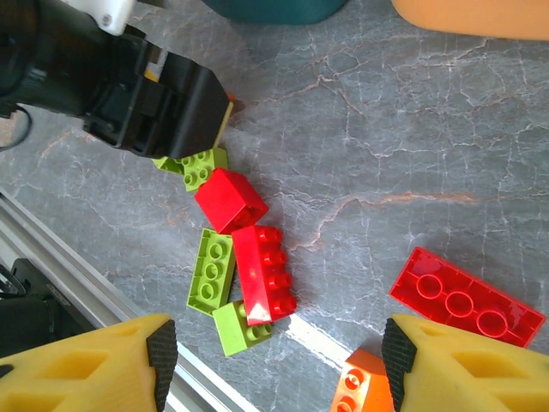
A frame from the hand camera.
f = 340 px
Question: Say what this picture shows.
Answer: Red, green and orange toy building bricks lie on a grey marble-patterned surface, with black robotic parts and yellow gripper fingers around them.

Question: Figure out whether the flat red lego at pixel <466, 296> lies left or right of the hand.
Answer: right

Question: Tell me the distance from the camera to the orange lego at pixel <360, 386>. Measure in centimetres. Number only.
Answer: 18.0

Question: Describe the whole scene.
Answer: Several red, lime green and orange building bricks are spread over a grey surface with a veined marble pattern. A black mechanical gripper reaches in from the upper left, and two yellow fingers with dark ridged edges show at the bottom. Parts of a teal object and an orange object are visible along the top edge.

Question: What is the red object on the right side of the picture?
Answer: It is a red plastic building brick with its hollow underside showing.

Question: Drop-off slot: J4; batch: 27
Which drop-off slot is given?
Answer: Slot J4

